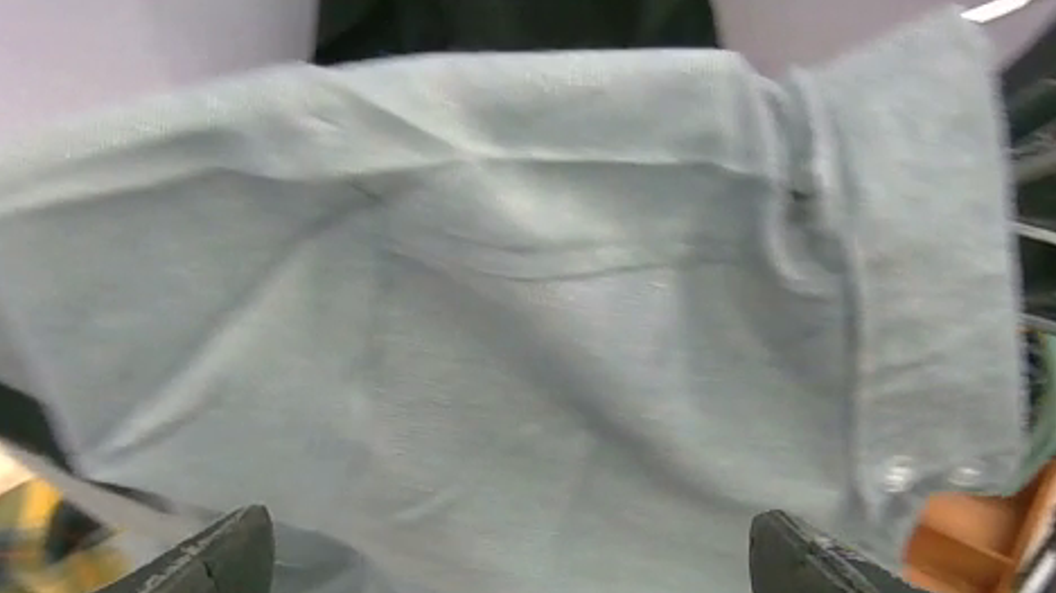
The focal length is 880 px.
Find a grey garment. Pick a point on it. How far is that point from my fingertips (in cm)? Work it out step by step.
Where the fingertips would meet: pixel (513, 534), depth ~ 14.9 cm
Grey garment: pixel (520, 323), depth ~ 21.7 cm
Ahead = object depth - fingertip depth = 21.7 - 14.9 = 6.8 cm
Right of the fingertips ~ 0.2 cm
Down from the fingertips ~ -4.3 cm
Distance = sqrt(ahead**2 + right**2 + down**2) = sqrt(6.8**2 + 0.2**2 + (-4.3)**2) = 8.0 cm
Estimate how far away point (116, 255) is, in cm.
20.2
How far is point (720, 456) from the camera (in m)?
0.251
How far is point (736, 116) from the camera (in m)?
0.189
